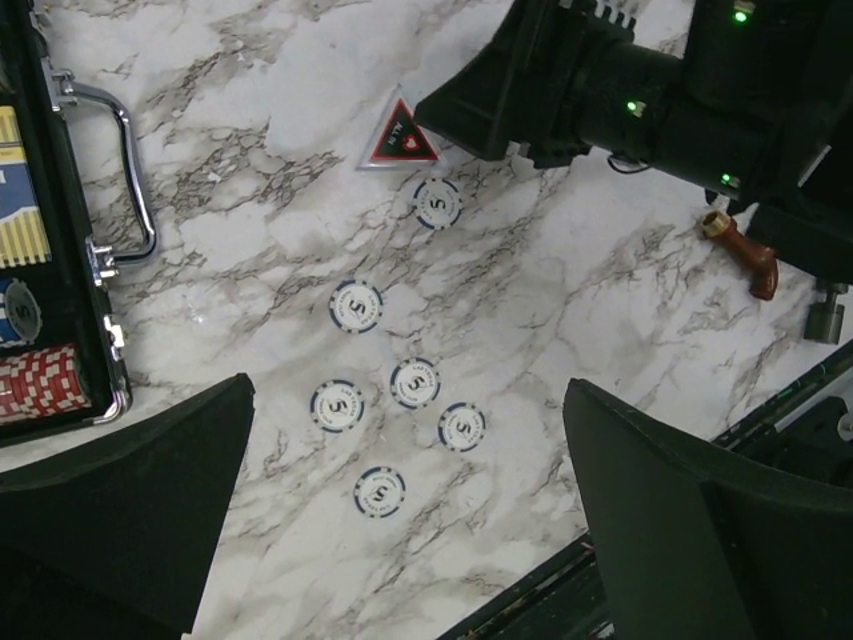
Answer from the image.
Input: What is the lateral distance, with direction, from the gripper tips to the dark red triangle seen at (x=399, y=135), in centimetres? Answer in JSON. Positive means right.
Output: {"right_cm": -1.7}
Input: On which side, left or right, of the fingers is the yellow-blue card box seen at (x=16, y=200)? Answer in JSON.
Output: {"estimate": "left"}
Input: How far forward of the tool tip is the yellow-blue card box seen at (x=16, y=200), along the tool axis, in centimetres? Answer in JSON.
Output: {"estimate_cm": 16.8}
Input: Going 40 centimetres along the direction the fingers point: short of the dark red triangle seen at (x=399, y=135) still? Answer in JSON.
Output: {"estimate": false}
